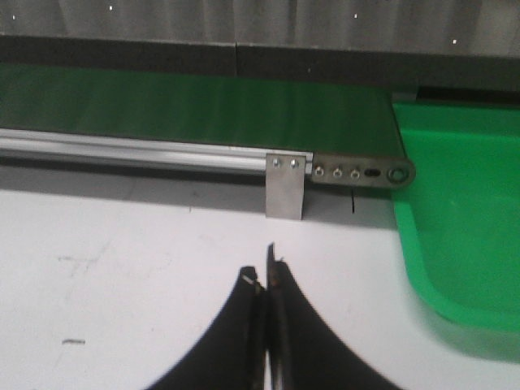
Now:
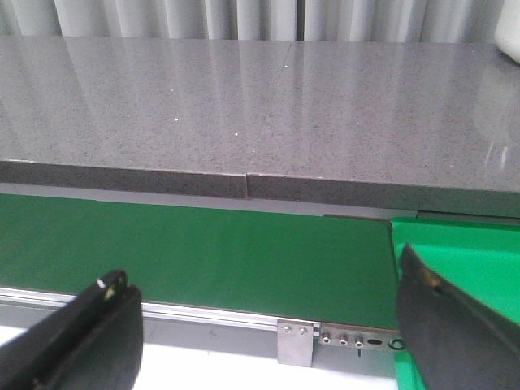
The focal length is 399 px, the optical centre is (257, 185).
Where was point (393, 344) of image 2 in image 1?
[392, 176]
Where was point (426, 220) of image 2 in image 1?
[427, 101]
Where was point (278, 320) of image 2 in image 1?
[267, 153]
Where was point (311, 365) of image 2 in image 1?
[302, 217]
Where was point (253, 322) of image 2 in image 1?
[239, 158]
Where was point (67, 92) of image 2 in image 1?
out of view
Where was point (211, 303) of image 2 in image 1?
[193, 139]
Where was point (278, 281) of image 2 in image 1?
[267, 125]
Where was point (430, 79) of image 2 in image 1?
out of view
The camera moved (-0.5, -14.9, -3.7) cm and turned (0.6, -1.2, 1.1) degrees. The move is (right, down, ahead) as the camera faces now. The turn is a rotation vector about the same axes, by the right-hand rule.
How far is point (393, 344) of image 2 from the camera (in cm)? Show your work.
Same point in image 1: (392, 176)
Lens distortion: small
With the camera's turn undone = (392, 176) rotated by (-0.6, 1.2, -1.1) degrees = (401, 177)
Disparity in y = 177 - 344 = -167 px
Pixels from centre = 177 - 185 = -8 px
Depth = (focal length * move down - pixels from centre * move ahead) / disparity = (399 * (-14.9) - (-8) * (-3.7)) / (-167) = (-5945.1 - 29.6) / (-167) = -5974.7 / (-167) = 35.8 cm
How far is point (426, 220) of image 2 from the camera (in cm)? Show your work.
Same point in image 1: (427, 101)
Lens distortion: small
With the camera's turn undone = (427, 101) rotated by (-0.6, 1.2, -1.1) degrees = (435, 101)
Disparity in y = 101 - 220 = -119 px
Pixels from centre = 101 - 185 = -84 px
Depth = (focal length * move down - pixels from centre * move ahead) / disparity = (399 * (-14.9) - (-84) * (-3.7)) / (-119) = (-5945.1 - 310.8) / (-119) = -6255.9 / (-119) = 52.6 cm
